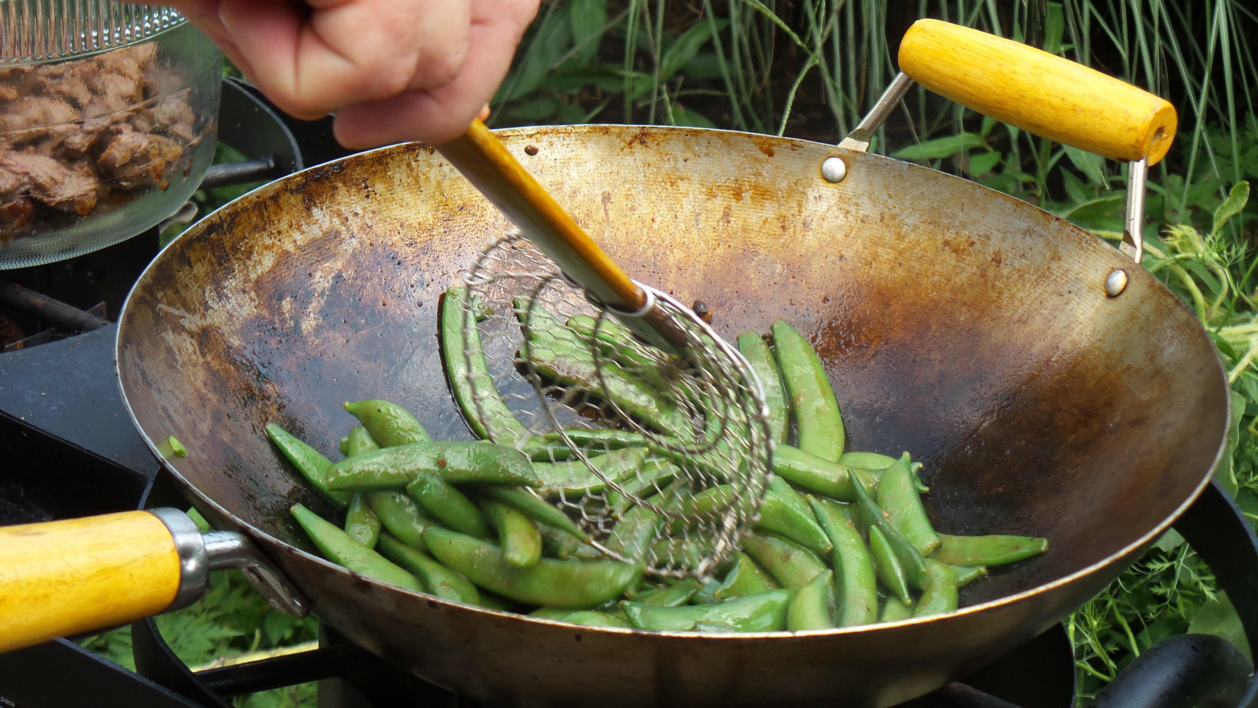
Which has the lower depth value, the wire mesh spider strainer at (605,386) or the wok rim at (634,630)?
The wok rim, by the look of it.
How long do you think the wok rim at (634,630) is (cm)?
Estimated 29.6 centimeters.
Report the longest visible dimension of the pile of snap peas at (550,558). Give it in cm.
Looks like 24.4 centimeters.
How far is the pile of snap peas at (550,558) from where the picture was taken (cm)?
About 44.0 centimeters from the camera.
How much is the distance from the wire mesh spider strainer at (605,386) to the pile of snap peas at (550,558) (cm)?
About 8.4 centimeters, straight-line.
Guess how far the sugar snap pea at (532,577) is from the lens. Give it in cm.
43.4 centimeters or so.
What's the as-the-crow-flies distance from the wok rim at (634,630) to the sugar snap pea at (532,577) (cm)?
Straight line: 8.6 centimeters.
For my lab report, what is the width of the sugar snap pea at (532,577) (cm)?
Roughly 1.3 centimeters.
